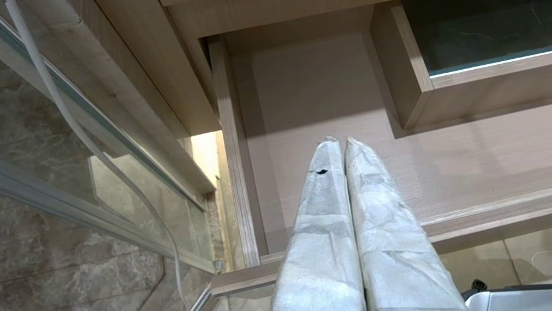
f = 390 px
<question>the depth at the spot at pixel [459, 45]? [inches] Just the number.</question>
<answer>26.2</answer>
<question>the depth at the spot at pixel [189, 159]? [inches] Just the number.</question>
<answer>24.5</answer>
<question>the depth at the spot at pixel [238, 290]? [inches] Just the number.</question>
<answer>14.0</answer>
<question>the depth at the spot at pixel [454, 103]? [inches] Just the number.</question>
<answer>21.1</answer>
